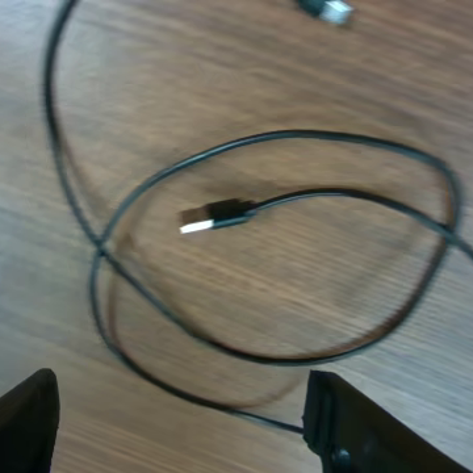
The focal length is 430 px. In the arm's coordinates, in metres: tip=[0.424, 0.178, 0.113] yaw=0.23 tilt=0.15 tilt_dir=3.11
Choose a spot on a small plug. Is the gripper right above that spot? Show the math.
Small plug: pixel (224, 214)
Where the gripper would land: (226, 217)
Offset right in the image: about -0.001 m
Offset up in the image: about 0.001 m
Image right, in the arm's axes = (cos(yaw), sin(yaw)) = (cos(0.23), sin(0.23)) = (0.974, 0.228)
Image up, in the arm's axes = (-sin(yaw), cos(yaw)) = (-0.228, 0.974)
Move = offset right * image right + offset up * image up = -0.001 * (0.974, 0.228) + 0.001 * (-0.228, 0.974) = (-0.001, 0.001) m
Target = tip + move = (0.424, 0.178) + (-0.001, 0.001) = (0.423, 0.179) m
Distance to move = sqrt((-0.001)^2 + 0.001^2) = 0.001 m
Lined up (within 0.02 m)? 0.001 < 0.02, so yes
